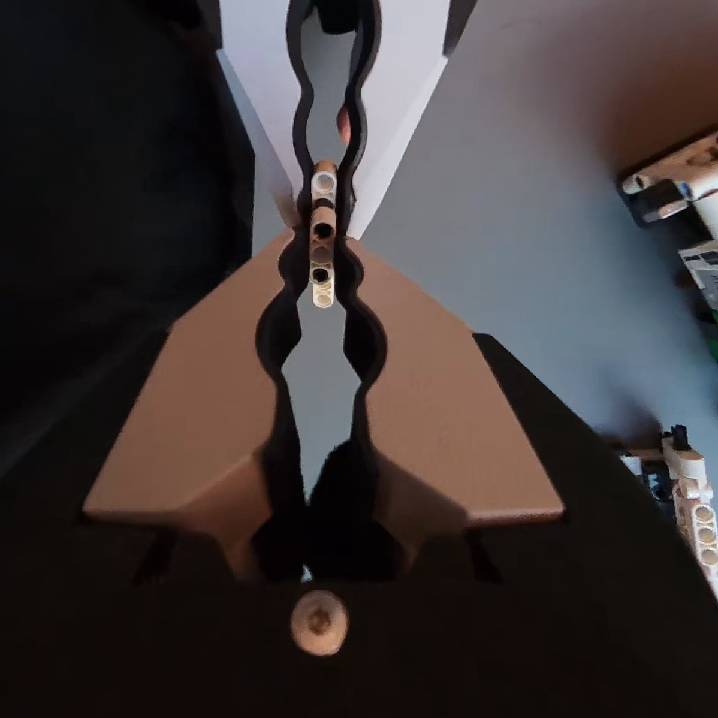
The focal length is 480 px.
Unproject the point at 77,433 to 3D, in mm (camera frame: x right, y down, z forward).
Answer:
(-44, 10, 75)

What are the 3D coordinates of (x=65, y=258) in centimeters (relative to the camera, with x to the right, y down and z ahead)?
(-15.4, -5.5, 23.5)

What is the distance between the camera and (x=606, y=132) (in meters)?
0.200

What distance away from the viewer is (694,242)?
6.73 inches

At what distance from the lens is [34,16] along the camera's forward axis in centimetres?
19.7

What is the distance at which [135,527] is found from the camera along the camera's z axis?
6.5cm

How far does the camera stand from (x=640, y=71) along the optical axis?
0.192 meters

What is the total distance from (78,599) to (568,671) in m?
0.052

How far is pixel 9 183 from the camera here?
205 mm

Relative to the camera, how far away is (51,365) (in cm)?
24.0

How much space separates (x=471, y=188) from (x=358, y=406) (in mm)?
169

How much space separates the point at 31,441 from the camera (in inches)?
9.53

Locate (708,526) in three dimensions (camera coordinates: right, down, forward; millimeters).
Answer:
(126, 57, 198)

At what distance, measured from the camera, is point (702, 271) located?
6.88 inches
